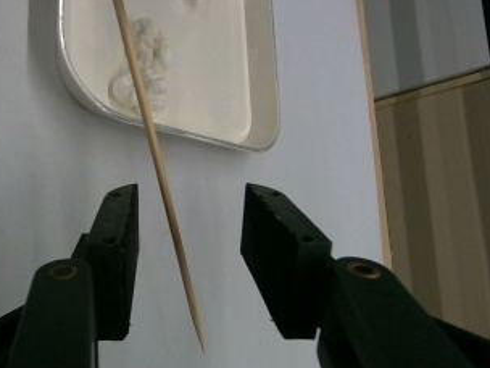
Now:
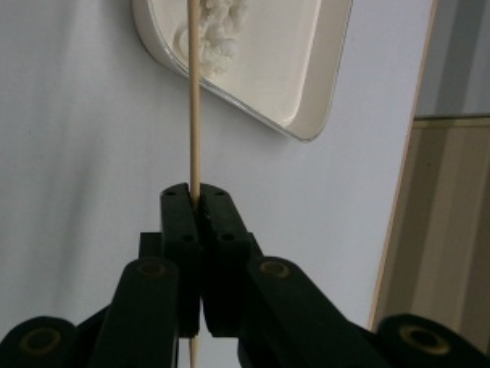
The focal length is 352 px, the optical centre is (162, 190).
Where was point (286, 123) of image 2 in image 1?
[240, 139]
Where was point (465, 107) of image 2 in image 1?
[425, 75]
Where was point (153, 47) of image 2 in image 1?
[87, 104]
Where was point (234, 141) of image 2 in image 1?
[194, 168]
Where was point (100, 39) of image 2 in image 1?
[35, 109]
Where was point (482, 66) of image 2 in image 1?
[429, 36]
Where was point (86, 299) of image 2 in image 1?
hidden
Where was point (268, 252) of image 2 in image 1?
hidden
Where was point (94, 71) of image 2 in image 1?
[35, 139]
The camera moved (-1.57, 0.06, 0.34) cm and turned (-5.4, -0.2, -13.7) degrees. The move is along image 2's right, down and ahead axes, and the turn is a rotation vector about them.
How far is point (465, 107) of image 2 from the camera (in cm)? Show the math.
In image 1: (425, 75)
Lens distortion: small
Corrected for the turn = (425, 75) rotated by (5.4, 0.2, 13.7) degrees = (459, 106)
Disparity in x = 459 - 465 = -6 px, too small to triangulate
Depth by eye: about 111.4 cm
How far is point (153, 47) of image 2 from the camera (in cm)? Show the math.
In image 1: (87, 104)
Lens distortion: small
Corrected for the turn = (87, 104) rotated by (5.4, 0.2, 13.7) degrees = (113, 52)
Disparity in x = 113 - 153 = -40 px
Pixels from centre = 113 - 162 = -49 px
Depth = (focal length * move right - pixels from centre * move ahead) / disparity = (352 * (-1.57) - (-49) * 0.34) / (-40) = (-552.64 - (-16.66)) / (-40) = -535.98 / (-40) = 13.4 cm
